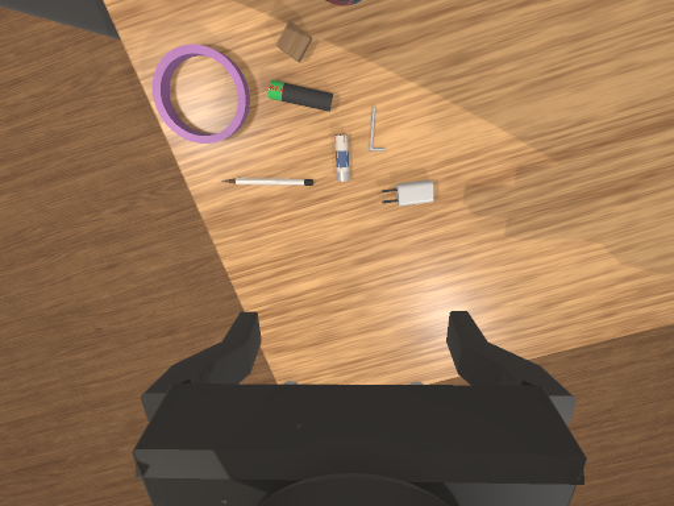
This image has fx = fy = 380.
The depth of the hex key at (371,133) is 41.4 cm.
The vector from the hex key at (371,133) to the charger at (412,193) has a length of 8.0 cm.
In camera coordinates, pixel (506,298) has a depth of 50.3 cm.
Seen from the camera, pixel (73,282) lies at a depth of 138.6 cm.
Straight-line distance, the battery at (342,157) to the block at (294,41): 12.1 cm.
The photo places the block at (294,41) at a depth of 36.2 cm.
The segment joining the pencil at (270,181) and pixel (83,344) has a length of 148.0 cm.
